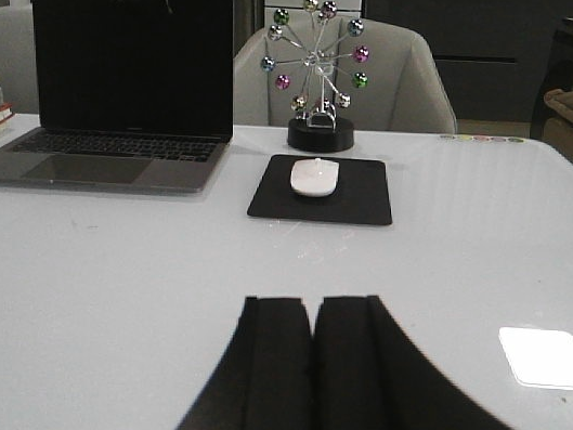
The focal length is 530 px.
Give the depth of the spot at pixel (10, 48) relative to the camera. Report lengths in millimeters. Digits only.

1065

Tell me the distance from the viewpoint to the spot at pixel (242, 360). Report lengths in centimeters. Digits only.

9.5

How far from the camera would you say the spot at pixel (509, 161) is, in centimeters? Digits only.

78.0

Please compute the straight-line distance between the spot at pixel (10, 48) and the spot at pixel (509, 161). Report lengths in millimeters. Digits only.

952

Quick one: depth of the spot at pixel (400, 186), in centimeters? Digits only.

68.6

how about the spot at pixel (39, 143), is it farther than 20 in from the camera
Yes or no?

yes

